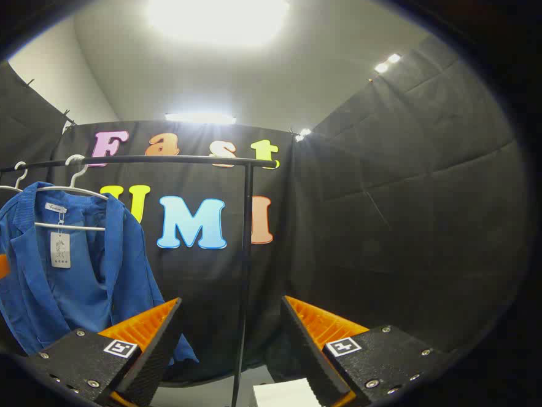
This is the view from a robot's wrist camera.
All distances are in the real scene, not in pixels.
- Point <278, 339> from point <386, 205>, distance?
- 109.2 cm
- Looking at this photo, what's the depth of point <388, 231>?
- 61.8 cm
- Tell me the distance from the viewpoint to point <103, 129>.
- 94.4 cm
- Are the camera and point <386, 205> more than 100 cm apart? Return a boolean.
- False
